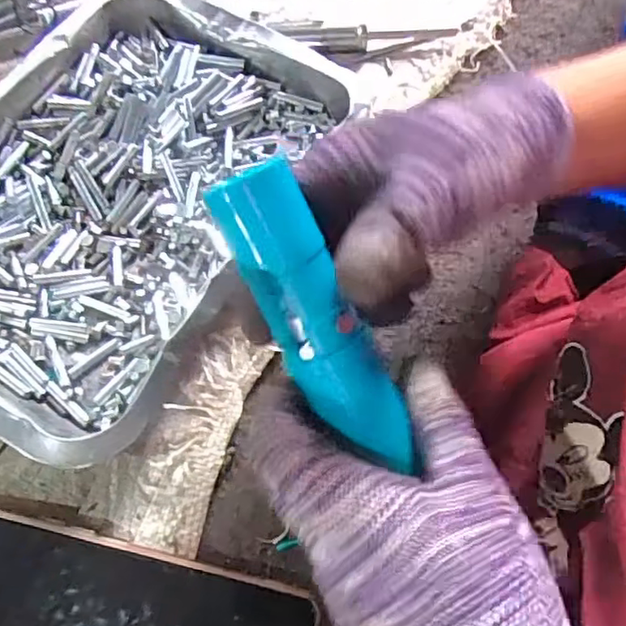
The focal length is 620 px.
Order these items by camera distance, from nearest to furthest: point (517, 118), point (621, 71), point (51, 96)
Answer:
point (517, 118)
point (621, 71)
point (51, 96)

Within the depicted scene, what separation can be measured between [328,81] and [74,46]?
0.147 m

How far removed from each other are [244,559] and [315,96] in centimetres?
24.6

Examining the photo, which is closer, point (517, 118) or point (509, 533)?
point (509, 533)

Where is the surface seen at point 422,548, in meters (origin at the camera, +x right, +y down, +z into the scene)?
(0.032, 0.069, 0.181)

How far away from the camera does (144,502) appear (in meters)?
0.270

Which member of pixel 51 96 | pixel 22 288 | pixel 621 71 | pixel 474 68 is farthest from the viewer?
pixel 474 68

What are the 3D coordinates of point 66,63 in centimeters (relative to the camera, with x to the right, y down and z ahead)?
(-14.0, -14.2, 35.1)

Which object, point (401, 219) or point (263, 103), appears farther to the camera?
point (263, 103)

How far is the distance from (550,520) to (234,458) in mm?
140

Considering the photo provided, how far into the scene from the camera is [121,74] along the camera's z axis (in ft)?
1.138

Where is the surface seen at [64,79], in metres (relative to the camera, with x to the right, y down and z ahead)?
(-0.140, -0.131, 0.348)

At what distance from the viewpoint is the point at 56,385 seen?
282mm

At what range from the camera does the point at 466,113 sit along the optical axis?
8.70 inches

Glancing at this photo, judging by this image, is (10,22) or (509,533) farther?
(10,22)

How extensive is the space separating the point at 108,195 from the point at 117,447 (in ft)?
0.475

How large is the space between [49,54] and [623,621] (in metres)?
0.372

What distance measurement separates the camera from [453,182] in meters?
0.199

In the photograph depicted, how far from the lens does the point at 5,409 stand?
0.839ft

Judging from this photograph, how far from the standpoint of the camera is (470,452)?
0.668 feet

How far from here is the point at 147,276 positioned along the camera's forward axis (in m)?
0.313

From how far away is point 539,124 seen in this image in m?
0.232

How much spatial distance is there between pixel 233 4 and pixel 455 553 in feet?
1.223
